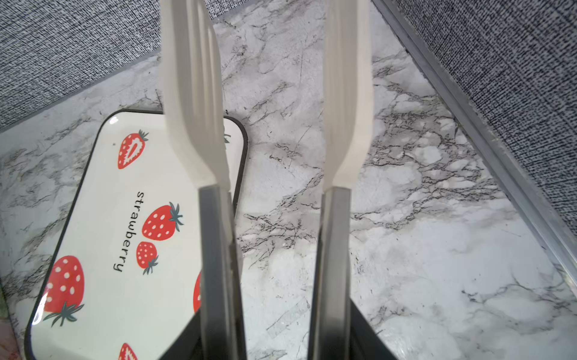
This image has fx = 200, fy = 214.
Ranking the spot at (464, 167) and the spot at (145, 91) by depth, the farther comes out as the spot at (145, 91).
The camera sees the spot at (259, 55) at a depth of 339 mm.
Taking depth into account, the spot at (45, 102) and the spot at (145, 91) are 260 mm apart.
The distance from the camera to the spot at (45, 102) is 426 mm.
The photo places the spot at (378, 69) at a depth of 295 mm.
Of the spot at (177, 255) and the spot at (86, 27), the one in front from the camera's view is the spot at (177, 255).
